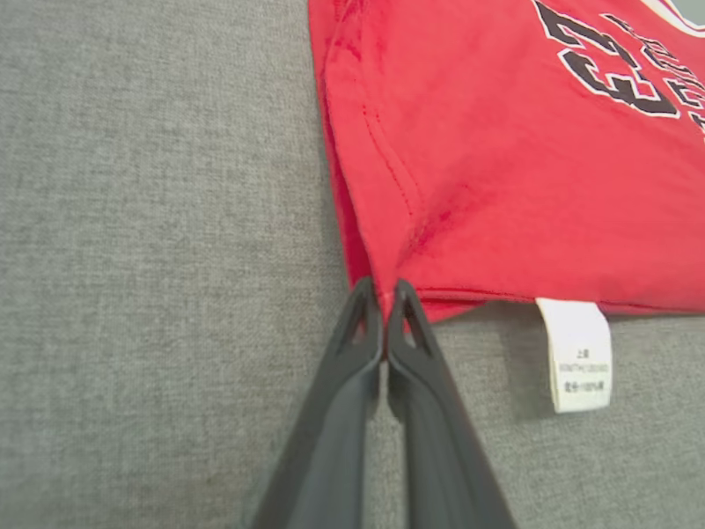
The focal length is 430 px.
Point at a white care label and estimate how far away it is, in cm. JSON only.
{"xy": [579, 346], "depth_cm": 11.9}
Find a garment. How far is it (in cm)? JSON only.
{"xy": [571, 161], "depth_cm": 18.2}
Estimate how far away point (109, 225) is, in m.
0.104
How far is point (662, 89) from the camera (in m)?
0.257
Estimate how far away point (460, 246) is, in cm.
13.1
